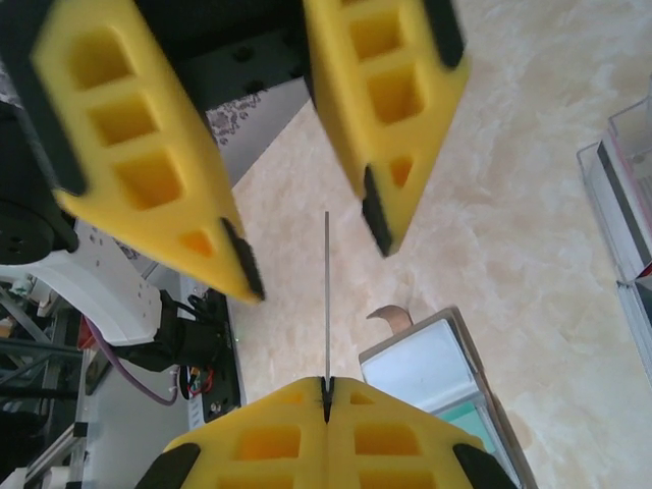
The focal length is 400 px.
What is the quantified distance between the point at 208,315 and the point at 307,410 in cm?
53.9

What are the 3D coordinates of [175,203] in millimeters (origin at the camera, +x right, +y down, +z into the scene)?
(-28, -8, 74)

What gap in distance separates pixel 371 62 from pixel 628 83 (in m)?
0.32

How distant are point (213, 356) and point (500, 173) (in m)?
0.42

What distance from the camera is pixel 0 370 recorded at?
2.69 m

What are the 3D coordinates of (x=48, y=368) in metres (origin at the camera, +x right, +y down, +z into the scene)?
(-2.185, 0.939, 3.117)

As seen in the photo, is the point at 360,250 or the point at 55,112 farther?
the point at 360,250

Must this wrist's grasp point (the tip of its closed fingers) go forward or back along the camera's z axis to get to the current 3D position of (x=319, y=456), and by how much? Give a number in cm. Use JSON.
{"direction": "back", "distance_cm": 3.3}

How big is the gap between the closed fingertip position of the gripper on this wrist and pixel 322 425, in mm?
25

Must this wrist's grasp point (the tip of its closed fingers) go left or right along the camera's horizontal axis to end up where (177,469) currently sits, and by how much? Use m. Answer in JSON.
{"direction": "left", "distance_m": 0.022}

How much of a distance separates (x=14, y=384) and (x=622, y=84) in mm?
3537

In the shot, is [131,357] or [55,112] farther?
[131,357]

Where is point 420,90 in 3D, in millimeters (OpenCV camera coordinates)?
(19, -32, 80)

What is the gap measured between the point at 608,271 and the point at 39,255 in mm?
390

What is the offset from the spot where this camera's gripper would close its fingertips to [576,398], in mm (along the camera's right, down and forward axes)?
(163, 63, 167)

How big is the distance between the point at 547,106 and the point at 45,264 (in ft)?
1.41

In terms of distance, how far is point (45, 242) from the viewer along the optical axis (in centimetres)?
26.4

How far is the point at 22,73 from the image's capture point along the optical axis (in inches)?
2.75

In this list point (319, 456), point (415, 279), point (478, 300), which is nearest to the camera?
point (319, 456)

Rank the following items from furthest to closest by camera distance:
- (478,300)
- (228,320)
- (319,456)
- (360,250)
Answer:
1. (228,320)
2. (360,250)
3. (478,300)
4. (319,456)

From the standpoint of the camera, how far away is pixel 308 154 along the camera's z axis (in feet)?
1.88

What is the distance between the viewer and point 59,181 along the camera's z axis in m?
0.07

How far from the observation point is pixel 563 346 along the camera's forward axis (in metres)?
0.28

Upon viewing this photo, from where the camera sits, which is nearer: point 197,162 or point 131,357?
point 197,162

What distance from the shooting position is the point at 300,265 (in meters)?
0.51

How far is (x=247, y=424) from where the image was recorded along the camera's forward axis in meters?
0.07

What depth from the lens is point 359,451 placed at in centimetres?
6.8
